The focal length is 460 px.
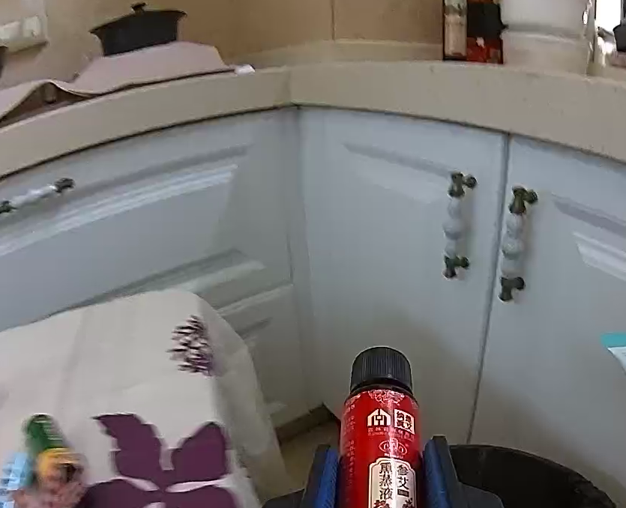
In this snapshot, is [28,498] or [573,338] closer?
[28,498]

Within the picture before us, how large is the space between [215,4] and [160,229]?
75.2 cm

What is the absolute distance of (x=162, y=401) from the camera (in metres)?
0.26

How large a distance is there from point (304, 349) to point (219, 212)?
33.7cm

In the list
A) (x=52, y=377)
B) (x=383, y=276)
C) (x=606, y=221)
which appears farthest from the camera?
(x=383, y=276)

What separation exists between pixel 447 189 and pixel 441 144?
5.0cm

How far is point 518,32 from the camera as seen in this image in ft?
2.39

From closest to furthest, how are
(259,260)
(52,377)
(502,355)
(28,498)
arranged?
1. (28,498)
2. (52,377)
3. (502,355)
4. (259,260)

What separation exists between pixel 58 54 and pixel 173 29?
359 mm

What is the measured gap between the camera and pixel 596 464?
0.37 m

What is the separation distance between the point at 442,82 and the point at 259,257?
448 millimetres

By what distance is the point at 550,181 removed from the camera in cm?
37.2

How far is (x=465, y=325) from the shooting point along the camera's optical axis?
1.674 feet

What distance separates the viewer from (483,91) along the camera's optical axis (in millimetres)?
380

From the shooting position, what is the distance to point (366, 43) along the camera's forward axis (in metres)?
0.79

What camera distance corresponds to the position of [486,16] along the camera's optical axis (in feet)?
2.50

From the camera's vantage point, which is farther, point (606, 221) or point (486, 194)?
point (486, 194)

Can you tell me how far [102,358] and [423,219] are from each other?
381 mm

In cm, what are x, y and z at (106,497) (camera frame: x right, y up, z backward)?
(-10.8, -11.3, -18.8)

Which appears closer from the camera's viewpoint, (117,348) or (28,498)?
(28,498)

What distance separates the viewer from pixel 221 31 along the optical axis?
3.634ft

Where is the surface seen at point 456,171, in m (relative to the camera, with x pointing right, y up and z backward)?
(0.139, 0.085, -0.436)

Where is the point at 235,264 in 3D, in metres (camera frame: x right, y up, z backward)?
(-0.128, -0.015, -0.753)
